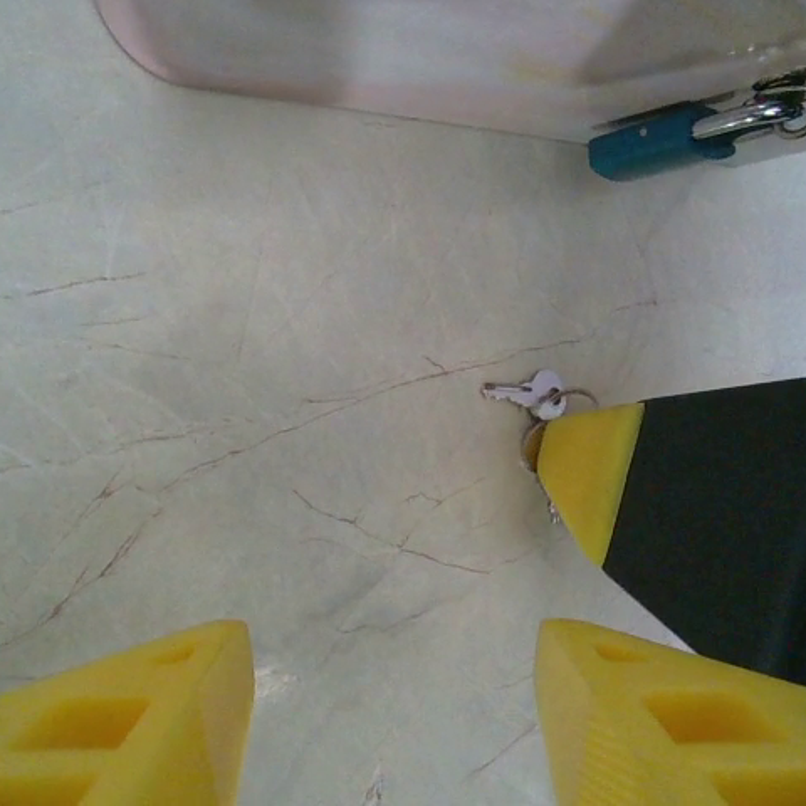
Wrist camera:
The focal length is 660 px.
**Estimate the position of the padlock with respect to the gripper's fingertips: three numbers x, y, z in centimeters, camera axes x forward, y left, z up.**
(5.4, -5.8, 9.4)

